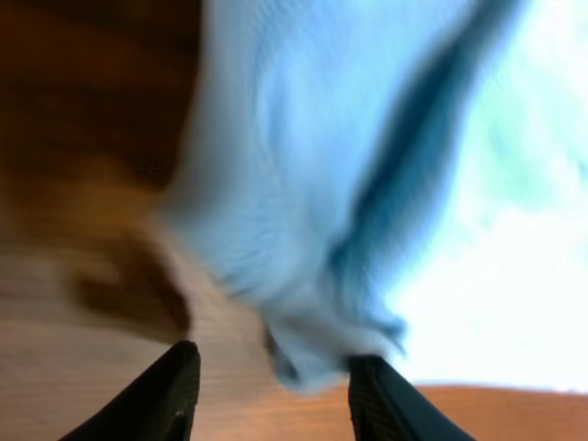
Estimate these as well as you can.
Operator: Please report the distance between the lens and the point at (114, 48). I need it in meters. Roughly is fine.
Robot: The depth is 0.06 m.
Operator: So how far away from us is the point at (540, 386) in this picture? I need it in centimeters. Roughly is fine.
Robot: It's about 17 cm away.
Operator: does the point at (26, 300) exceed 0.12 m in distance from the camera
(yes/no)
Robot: No
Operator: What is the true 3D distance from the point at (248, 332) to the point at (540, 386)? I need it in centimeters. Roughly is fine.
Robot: Somewhere around 14 cm.
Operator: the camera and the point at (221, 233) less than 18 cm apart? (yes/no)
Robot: Yes
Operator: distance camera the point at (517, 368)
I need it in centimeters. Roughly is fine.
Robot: The depth is 16 cm.
